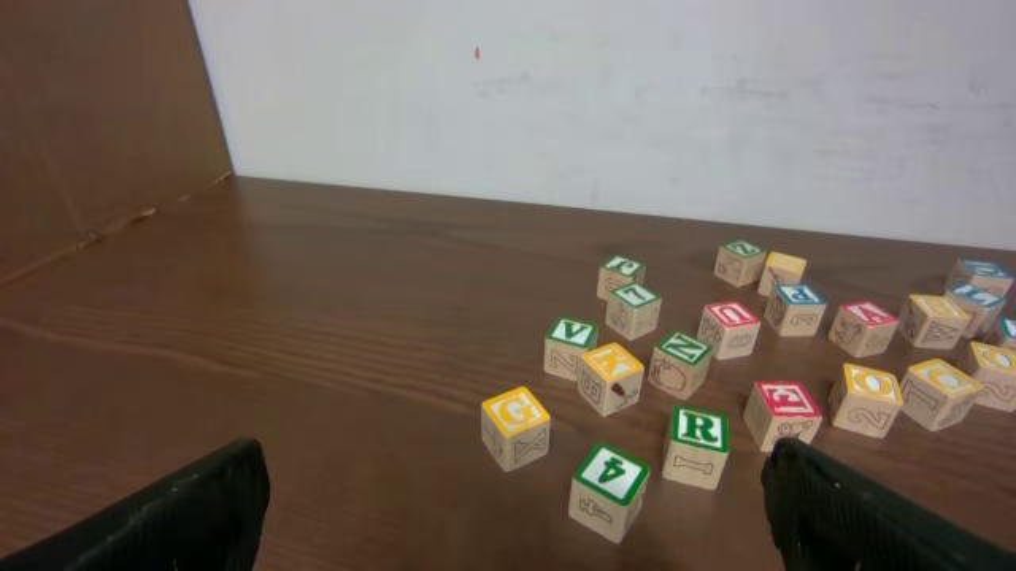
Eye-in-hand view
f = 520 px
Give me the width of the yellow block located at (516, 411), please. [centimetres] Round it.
3cm.
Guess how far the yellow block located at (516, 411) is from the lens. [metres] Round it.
0.29m.
